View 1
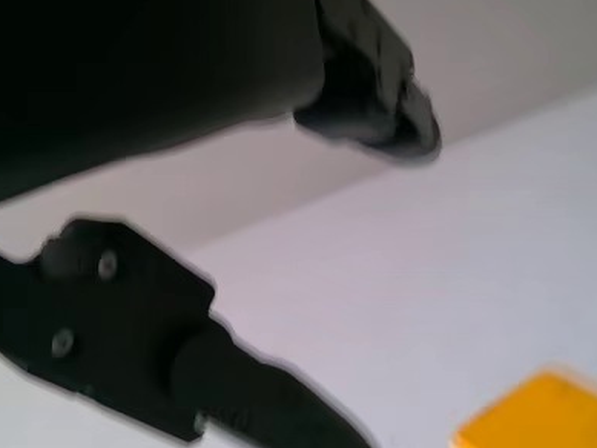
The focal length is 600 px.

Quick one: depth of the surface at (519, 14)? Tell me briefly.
Approximately 52.1 cm.

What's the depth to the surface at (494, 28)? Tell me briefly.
It's about 52.4 cm away.

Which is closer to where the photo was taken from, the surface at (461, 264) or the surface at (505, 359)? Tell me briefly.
the surface at (505, 359)

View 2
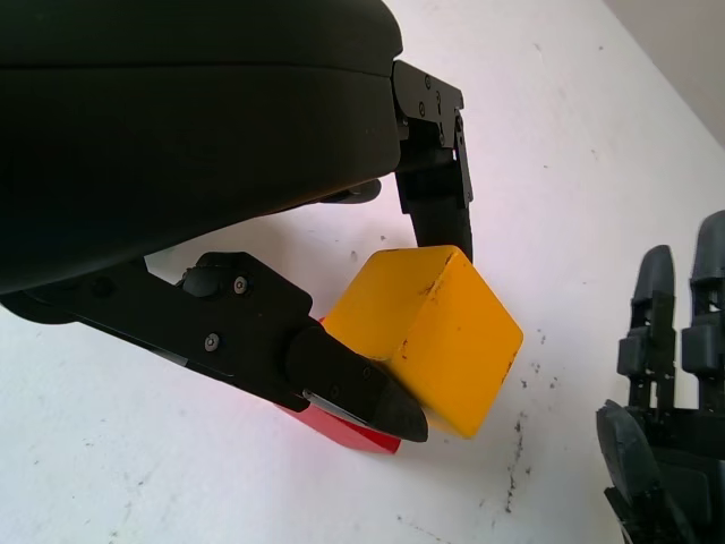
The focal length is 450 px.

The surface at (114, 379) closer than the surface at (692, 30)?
Yes

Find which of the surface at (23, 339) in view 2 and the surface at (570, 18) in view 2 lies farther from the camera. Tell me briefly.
It would be the surface at (570, 18) in view 2.

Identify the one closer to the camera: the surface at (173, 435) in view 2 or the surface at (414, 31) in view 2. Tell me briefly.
Going with the surface at (173, 435) in view 2.

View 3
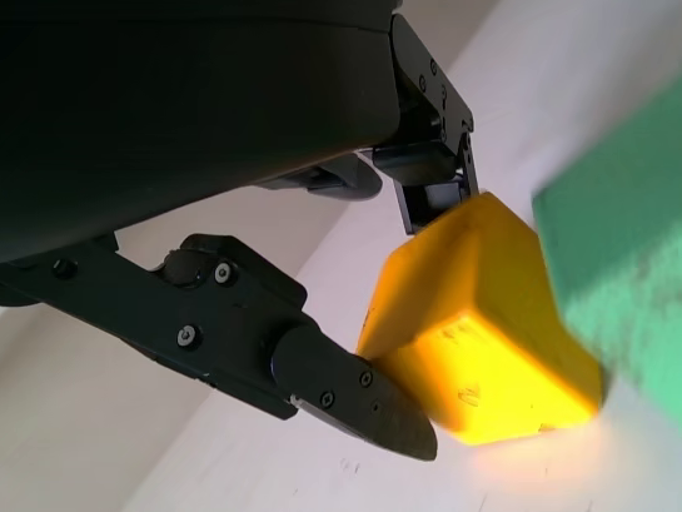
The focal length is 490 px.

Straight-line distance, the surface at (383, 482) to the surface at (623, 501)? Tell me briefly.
About 9.7 cm.

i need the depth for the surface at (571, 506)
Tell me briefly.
That's 12.4 cm.

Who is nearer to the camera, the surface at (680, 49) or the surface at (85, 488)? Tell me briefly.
Pretty sure it's the surface at (680, 49).

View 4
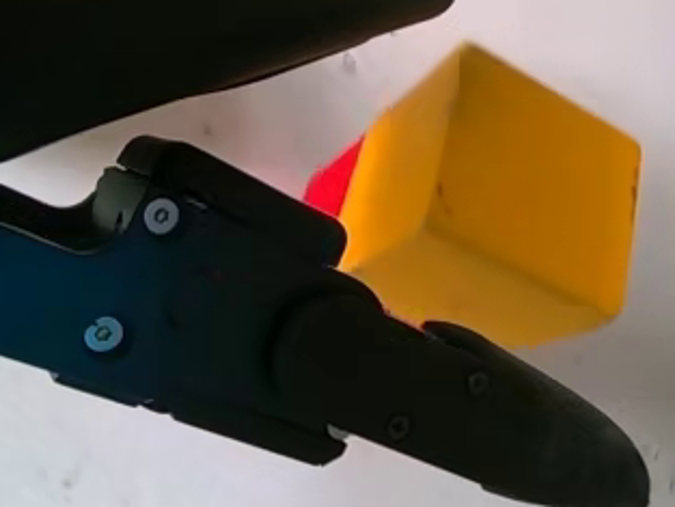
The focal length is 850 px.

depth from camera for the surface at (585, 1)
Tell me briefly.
Somewhere near 34.7 cm.

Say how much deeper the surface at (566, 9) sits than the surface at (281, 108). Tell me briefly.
6.7 cm behind.

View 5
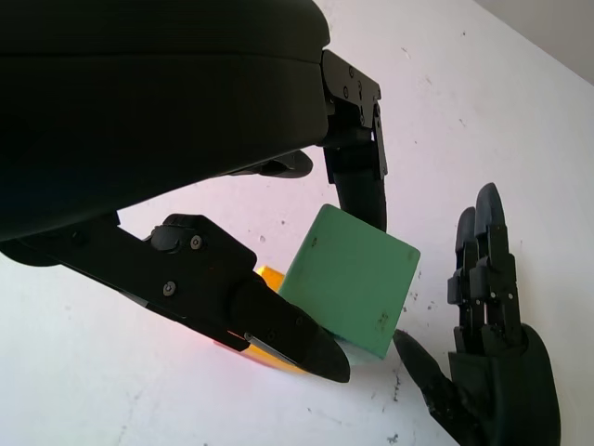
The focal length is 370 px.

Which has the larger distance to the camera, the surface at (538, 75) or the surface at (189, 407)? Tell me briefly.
The more distant is the surface at (538, 75).

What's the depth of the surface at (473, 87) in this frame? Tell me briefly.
Its depth is about 46.7 cm.

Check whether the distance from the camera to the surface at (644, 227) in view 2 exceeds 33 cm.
Yes

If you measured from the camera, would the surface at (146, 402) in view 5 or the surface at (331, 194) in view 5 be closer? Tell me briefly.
That would be the surface at (146, 402) in view 5.

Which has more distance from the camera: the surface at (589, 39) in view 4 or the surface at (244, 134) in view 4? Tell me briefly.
The surface at (589, 39) in view 4, I'd say.

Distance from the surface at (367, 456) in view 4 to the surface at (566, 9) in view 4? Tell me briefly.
I'd say 20.1 cm.

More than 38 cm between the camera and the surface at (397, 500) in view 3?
No

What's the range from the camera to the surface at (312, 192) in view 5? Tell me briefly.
35.4 cm or so.

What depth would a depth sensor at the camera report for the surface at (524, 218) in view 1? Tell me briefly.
Somewhere near 39.8 cm.

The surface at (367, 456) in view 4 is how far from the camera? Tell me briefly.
Maybe 25.9 cm.

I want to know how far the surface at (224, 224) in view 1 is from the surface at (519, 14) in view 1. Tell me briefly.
About 33.0 cm apart.

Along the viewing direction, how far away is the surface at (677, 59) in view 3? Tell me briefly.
20.8 cm or so.

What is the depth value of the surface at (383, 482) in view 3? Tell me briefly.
Close to 19.1 cm.

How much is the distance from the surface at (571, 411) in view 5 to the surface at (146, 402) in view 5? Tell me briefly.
Close to 40.3 cm.

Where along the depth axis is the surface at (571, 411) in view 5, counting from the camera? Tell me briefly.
36.3 cm or so.

